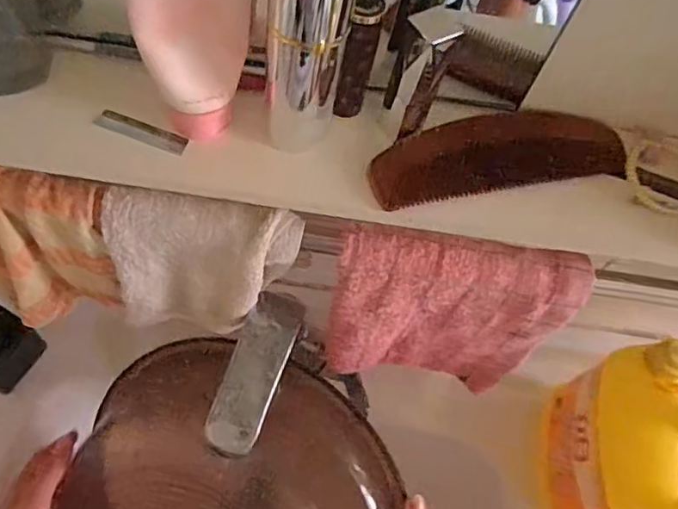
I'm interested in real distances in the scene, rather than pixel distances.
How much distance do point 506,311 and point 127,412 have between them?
0.356m

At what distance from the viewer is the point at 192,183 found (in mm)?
361

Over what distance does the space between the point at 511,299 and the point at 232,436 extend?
0.721ft

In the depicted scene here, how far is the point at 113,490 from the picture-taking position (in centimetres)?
55.6

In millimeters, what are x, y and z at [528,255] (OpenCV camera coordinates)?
(125, 0, 416)

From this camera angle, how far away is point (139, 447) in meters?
0.565

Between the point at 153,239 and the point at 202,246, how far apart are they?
1.41 inches

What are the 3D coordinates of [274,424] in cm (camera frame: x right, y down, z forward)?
(-6.2, 15.8, 57.5)

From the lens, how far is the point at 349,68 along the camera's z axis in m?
0.331

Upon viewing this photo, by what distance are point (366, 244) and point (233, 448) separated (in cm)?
17.6

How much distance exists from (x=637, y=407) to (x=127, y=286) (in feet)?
1.351

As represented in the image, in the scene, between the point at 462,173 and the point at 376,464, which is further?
the point at 376,464

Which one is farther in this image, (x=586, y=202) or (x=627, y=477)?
(x=627, y=477)

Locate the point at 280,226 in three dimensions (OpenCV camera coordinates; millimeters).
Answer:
(-40, -19, 404)

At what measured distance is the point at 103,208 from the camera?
1.283 ft

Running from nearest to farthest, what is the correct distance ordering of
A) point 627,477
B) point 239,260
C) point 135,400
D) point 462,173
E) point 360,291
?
point 462,173 < point 239,260 < point 360,291 < point 627,477 < point 135,400

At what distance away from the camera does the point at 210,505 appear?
1.865 ft

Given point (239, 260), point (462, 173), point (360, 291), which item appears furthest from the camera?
point (360, 291)

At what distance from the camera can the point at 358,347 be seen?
0.513 m

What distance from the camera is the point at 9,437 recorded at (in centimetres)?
64.2

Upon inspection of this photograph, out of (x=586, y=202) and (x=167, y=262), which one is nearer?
(x=586, y=202)

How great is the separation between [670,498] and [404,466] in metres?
0.369

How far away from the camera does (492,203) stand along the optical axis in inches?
15.47
